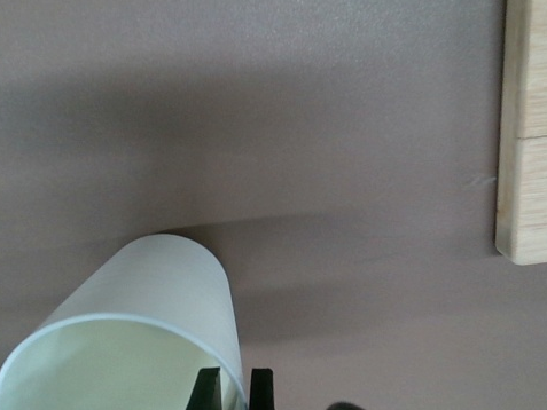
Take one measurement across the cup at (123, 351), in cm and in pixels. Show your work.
True size ≈ 6.3 cm
Endpoints: (21, 342), (240, 362)
Size in the image = √((240 - 21)² + (362 - 342)²) = 220 px
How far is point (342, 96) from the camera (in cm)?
17.2
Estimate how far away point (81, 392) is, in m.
0.17
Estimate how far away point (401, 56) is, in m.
0.17
